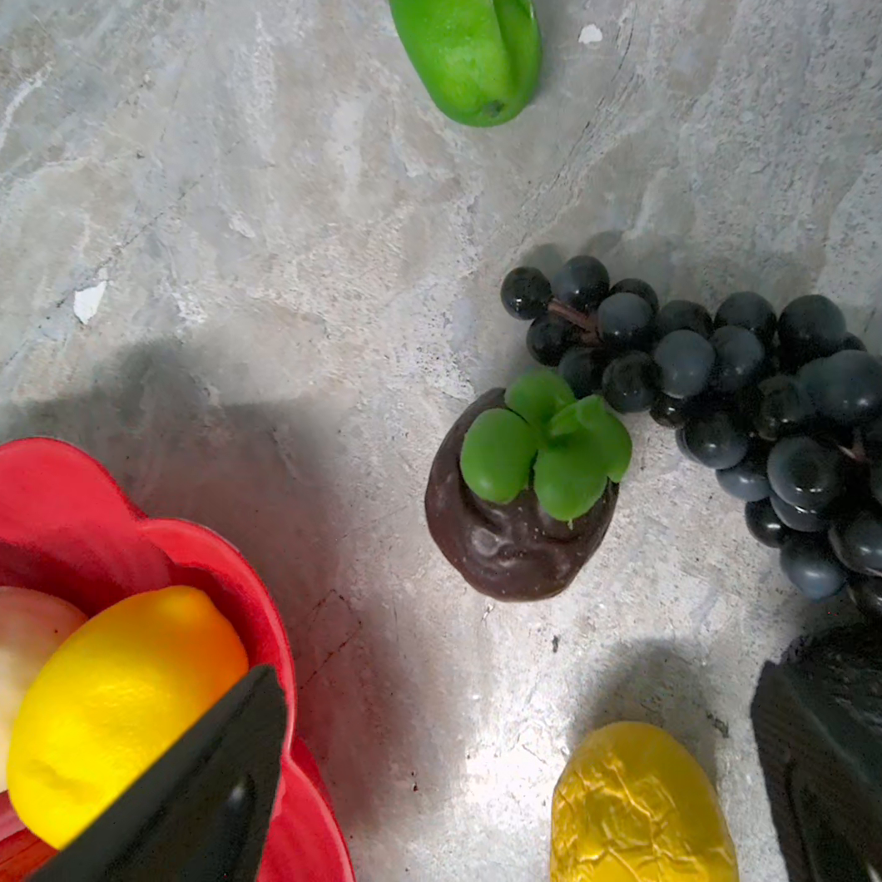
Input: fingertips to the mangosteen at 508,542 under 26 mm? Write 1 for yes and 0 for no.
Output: 0
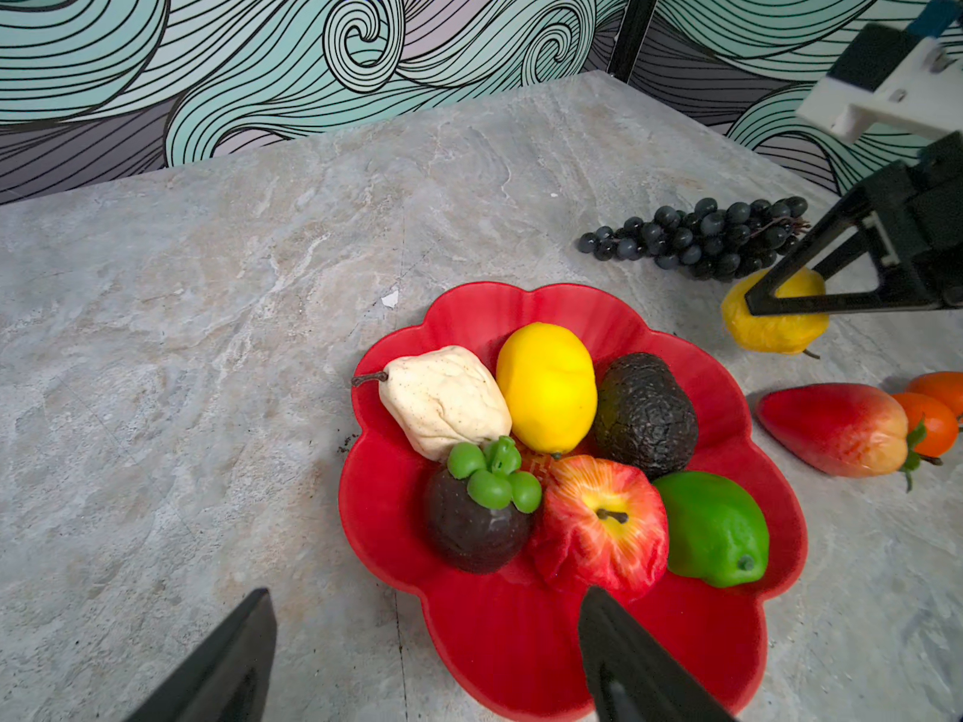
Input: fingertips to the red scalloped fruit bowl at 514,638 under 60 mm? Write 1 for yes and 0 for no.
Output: 0
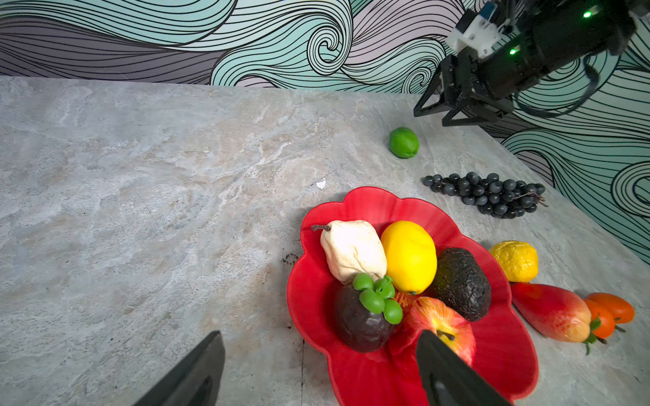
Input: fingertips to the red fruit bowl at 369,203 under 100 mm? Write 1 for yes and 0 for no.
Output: 0
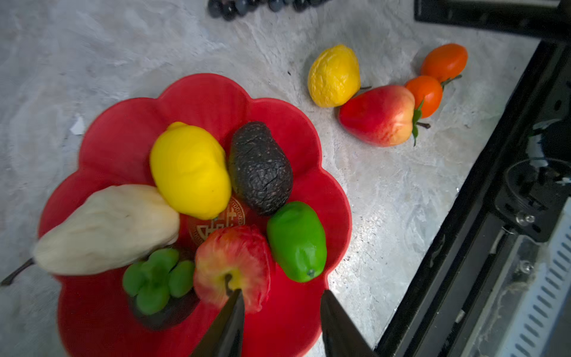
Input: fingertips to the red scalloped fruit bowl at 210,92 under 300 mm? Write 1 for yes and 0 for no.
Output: 1
